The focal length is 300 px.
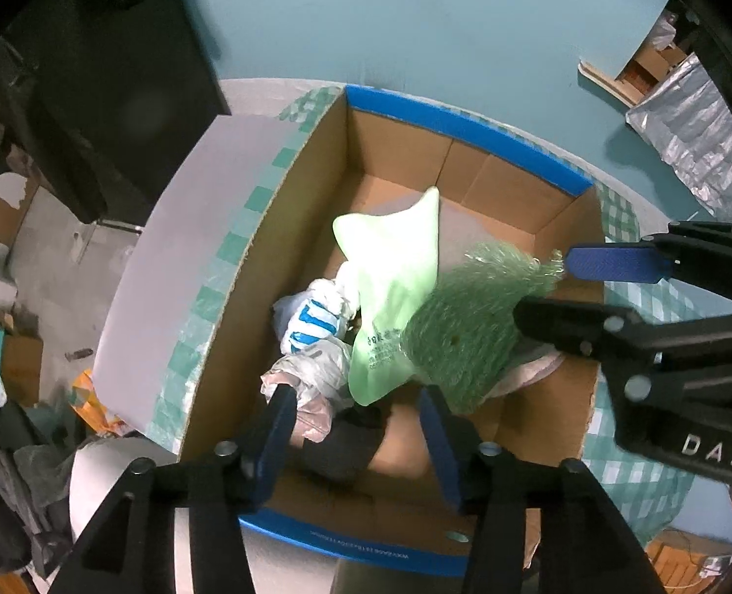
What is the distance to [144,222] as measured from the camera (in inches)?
32.65

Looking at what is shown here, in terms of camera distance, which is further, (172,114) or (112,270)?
(112,270)

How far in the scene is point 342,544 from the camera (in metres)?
0.123

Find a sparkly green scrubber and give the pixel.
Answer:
(470, 320)

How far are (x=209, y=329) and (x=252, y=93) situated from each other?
3.006ft

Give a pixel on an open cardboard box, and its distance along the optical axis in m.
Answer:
(466,130), 0.201 m

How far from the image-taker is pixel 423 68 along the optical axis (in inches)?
24.07

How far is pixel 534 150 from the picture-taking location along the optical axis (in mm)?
189

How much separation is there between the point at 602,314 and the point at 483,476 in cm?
6.0

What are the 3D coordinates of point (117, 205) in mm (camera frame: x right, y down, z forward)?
(-759, -296, 658)

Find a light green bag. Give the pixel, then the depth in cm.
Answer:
(392,281), 20.7 cm

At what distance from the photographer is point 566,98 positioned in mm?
527

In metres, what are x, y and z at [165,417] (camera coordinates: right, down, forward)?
(-0.190, 0.113, 0.222)

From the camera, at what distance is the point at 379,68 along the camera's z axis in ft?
2.105

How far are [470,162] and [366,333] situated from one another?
0.568 feet

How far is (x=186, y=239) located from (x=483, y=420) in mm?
342

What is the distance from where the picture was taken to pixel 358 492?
21.7 cm

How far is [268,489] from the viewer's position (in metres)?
0.074

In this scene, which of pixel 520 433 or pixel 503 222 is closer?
pixel 520 433

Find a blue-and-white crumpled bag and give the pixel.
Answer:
(310,320)

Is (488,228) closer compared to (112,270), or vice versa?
(488,228)
